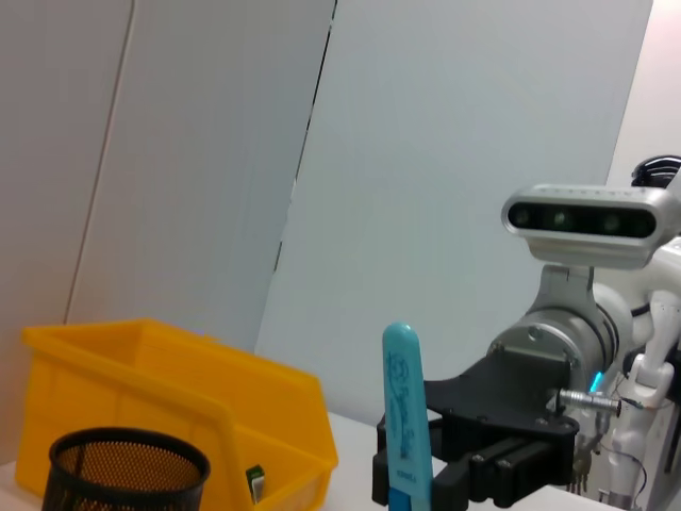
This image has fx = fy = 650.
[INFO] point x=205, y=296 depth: 31 inches
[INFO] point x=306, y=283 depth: 36 inches
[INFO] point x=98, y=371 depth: 18 inches
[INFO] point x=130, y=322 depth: 23 inches
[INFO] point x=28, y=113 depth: 18 inches
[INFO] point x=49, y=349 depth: 19 inches
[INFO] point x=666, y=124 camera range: 94 inches
